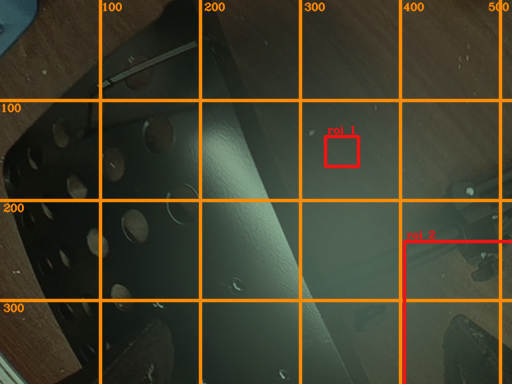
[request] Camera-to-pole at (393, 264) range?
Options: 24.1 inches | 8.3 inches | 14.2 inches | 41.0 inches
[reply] 8.3 inches
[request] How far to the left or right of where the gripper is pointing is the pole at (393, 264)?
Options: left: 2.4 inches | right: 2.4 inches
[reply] right: 2.4 inches
